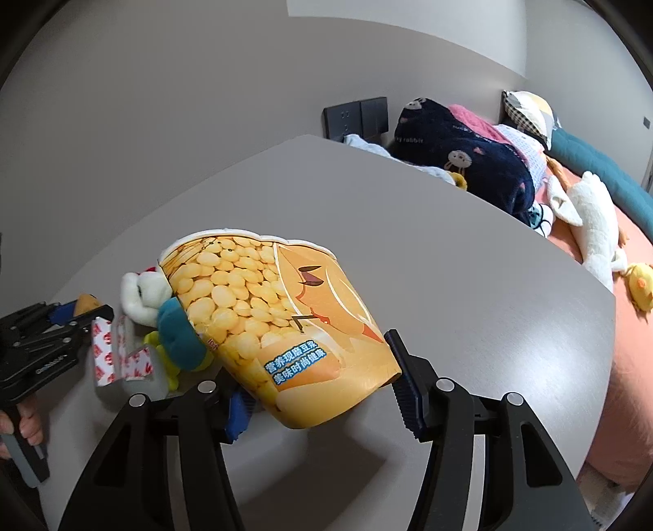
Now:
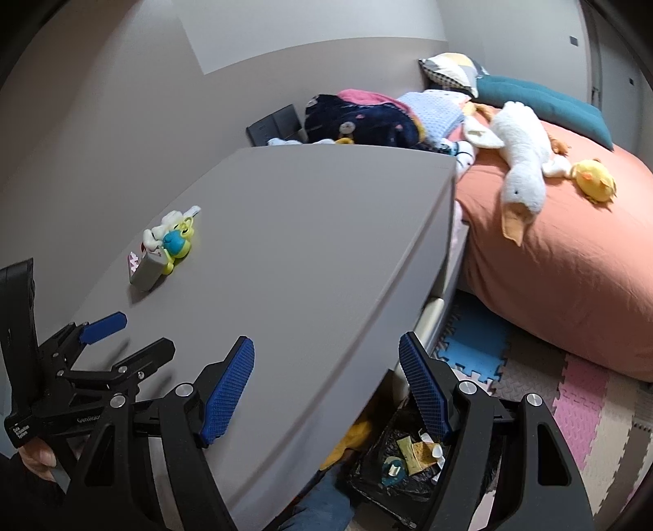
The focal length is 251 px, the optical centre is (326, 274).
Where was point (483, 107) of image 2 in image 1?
[555, 163]
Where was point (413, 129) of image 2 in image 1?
[531, 192]
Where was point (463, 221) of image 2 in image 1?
hidden
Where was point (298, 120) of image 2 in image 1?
[388, 120]
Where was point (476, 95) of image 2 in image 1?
[549, 147]
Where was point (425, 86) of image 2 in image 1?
[499, 119]
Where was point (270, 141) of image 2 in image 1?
[349, 137]
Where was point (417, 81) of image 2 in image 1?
[496, 112]
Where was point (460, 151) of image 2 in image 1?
[544, 219]
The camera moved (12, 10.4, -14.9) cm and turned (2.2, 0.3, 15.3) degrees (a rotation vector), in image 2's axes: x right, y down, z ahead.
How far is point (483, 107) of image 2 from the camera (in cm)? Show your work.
Match in image 1: (555, 163)
Lens distortion: too large to triangulate
Depth by eye ≈ 101.1 cm
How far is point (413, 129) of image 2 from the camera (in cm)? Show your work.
Match in image 1: (531, 192)
Lens distortion: too large to triangulate
Depth by eye ≈ 47.7 cm
